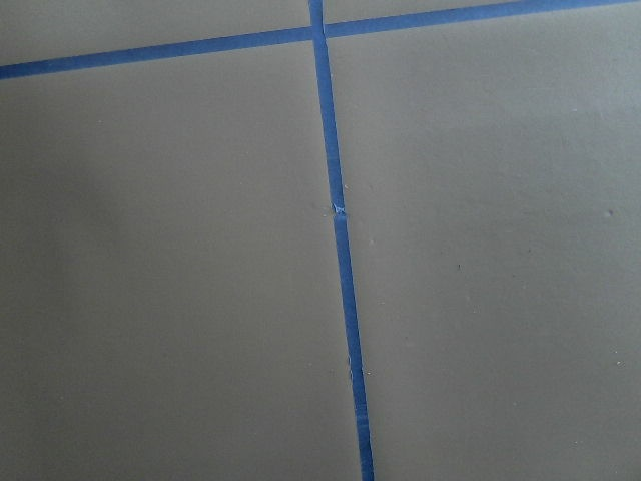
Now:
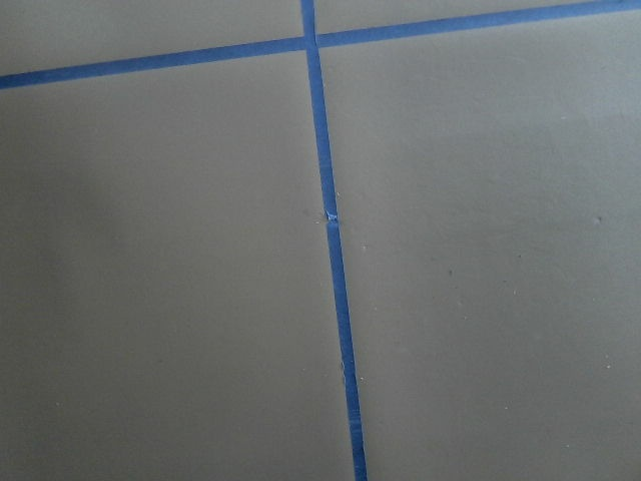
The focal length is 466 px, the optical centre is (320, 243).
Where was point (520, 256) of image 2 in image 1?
[529, 250]
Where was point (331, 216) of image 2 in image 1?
[338, 209]
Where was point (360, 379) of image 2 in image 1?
[366, 374]
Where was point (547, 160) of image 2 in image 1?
[557, 153]
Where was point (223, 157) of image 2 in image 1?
[229, 149]
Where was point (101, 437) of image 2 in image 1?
[105, 432]
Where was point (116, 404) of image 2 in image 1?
[120, 399]
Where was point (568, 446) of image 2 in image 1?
[577, 442]
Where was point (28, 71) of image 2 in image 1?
[31, 61]
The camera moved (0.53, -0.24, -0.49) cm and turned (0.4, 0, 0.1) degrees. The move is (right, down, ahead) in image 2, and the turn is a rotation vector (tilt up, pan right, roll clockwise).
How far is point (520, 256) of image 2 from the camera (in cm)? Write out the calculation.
Match in image 1: (529, 250)
Lens distortion: small
Corrected for the turn = (529, 250) rotated by (-0.4, 0, -0.1) degrees = (529, 253)
Parallax in x = 529 − 520 = 9 px, too small to triangulate
Depth by eye ≈ 35.8 cm
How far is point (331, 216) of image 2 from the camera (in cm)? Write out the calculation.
Match in image 1: (338, 209)
Lens distortion: small
Corrected for the turn = (338, 209) rotated by (-0.4, 0, -0.1) degrees = (338, 212)
Parallax in x = 338 − 331 = 7 px, too small to triangulate
Depth by eye ≈ 35.7 cm
